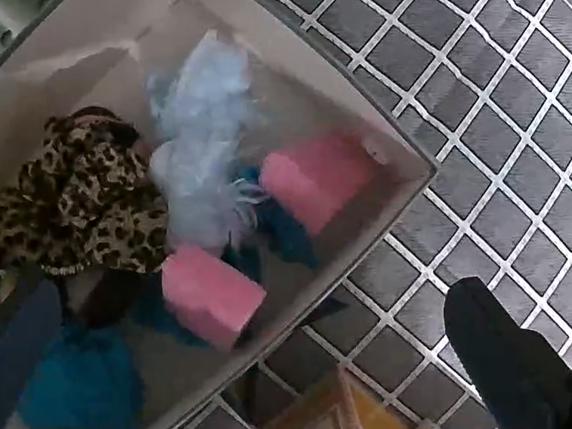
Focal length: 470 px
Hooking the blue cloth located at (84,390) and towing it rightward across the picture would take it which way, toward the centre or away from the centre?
toward the centre
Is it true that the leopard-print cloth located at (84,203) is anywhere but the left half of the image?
no
